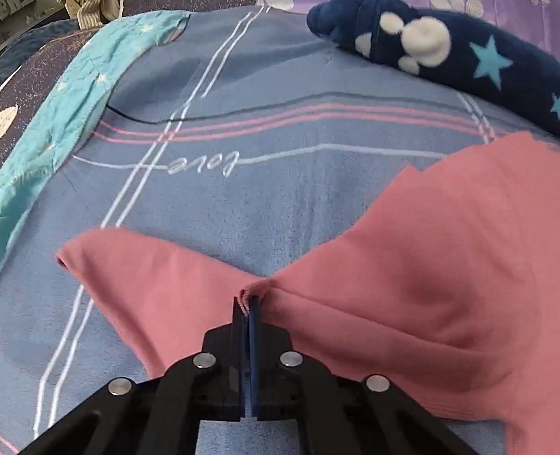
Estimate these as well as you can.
What distance is the point at (464, 244) from the camera at? Reply in plain English.

From where the picture was taken, the point at (464, 244) is about 11.6 cm away.

State how much farther from the camera the point at (286, 177) is than the point at (348, 257). Reply in plain English.

The additional distance from the camera to the point at (286, 177), beyond the point at (348, 257), is 5.0 cm.

what depth is the point at (379, 389) at
Reply in plain English.

Relative to the camera, the point at (379, 389) sits at a depth of 6.3 cm.

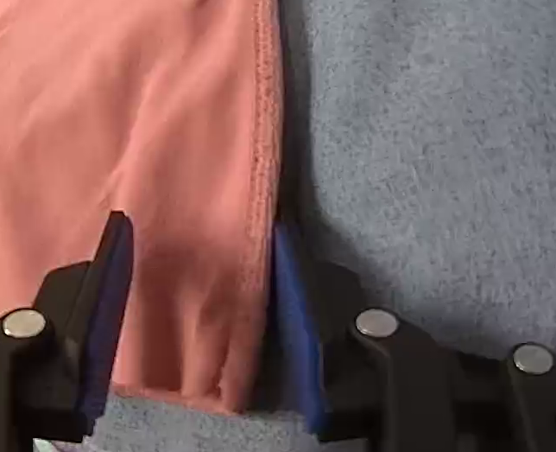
What distance is the point at (85, 280) from the camera at? Reply in plain English.

From where the picture was taken, the point at (85, 280) is about 9.3 cm away.

what depth is the point at (228, 447) at
Reply in plain English.

Relative to the camera, the point at (228, 447) sits at a depth of 11.4 cm.

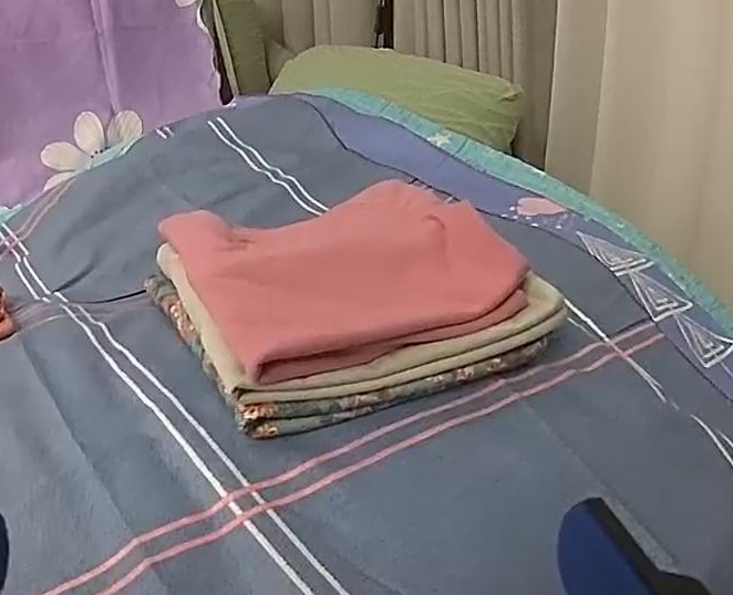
What distance is the point at (155, 1) from the camera at? Reply in plain English.

From where the picture was taken, the point at (155, 1) is about 117.5 cm away.

what depth is the point at (164, 17) at
Reply in plain English.

Relative to the camera, the point at (164, 17) sits at a depth of 118.4 cm.

